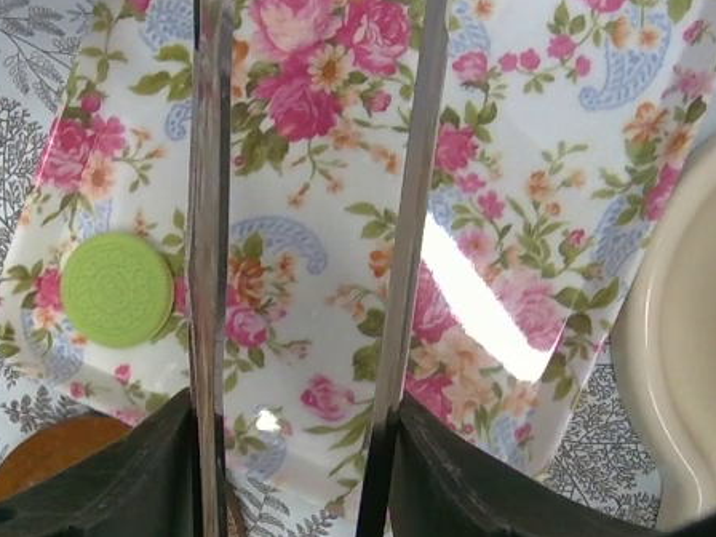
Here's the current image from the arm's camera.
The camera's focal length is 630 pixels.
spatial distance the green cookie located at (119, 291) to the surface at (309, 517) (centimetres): 11
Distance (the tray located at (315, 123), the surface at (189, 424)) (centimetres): 15
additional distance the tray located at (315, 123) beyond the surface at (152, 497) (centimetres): 15
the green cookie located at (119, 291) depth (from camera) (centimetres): 24
